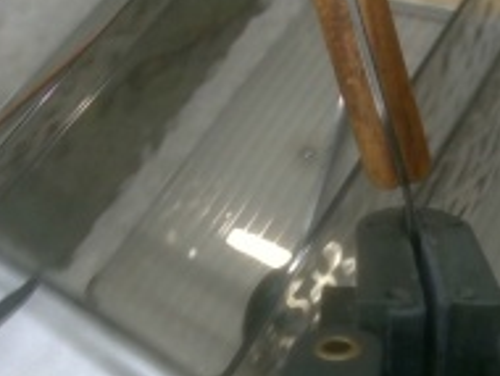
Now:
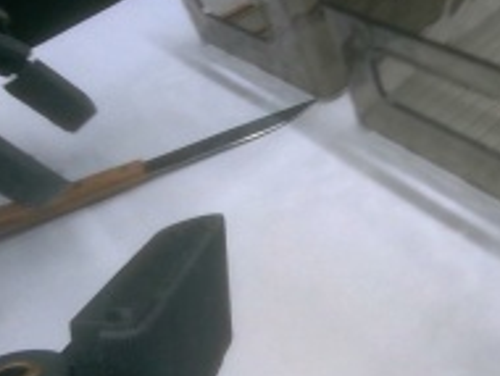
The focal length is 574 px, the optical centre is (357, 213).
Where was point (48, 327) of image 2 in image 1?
out of view
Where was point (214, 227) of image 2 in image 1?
on the gripper
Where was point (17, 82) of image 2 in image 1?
out of view
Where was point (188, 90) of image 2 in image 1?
out of view
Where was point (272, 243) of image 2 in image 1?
out of view
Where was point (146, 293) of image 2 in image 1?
on the gripper
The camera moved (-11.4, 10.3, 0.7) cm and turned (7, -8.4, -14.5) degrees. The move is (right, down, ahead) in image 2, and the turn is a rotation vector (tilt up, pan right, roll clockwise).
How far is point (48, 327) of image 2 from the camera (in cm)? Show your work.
Match in image 1: out of view, so can't triangulate
Depth by eye ≈ 27.1 cm
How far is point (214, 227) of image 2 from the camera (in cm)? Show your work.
Match in image 1: it moves with the camera, so can't triangulate
Depth by eye ≈ 9.2 cm
